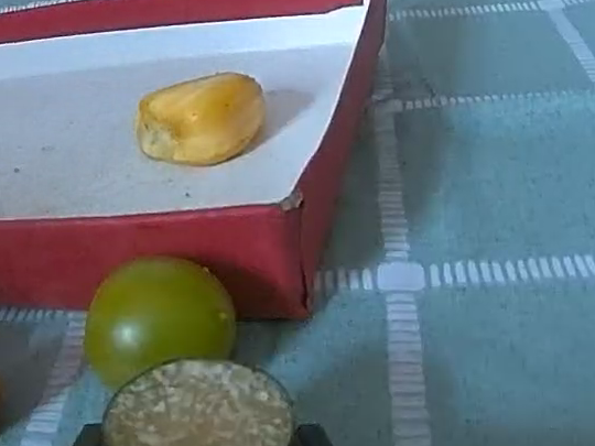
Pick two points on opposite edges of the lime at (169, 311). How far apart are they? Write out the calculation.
Real size ≈ 3.4 cm
Edges: (85, 333), (229, 296)
Size in pixels = sqrt((229 - 85)^2 + (333 - 296)^2) = 149 px
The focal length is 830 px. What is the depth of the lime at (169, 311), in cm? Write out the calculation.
Depth = focal length * real size / size in pixels = 830 * 3.4 / 149 = 18.9 cm
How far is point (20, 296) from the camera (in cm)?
23.9
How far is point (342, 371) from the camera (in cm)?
19.7
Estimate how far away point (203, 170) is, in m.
0.288
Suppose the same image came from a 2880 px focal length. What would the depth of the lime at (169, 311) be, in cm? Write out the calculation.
Depth = focal length * real size / size in pixels = 2880 * 3.4 / 149 = 65.7 cm
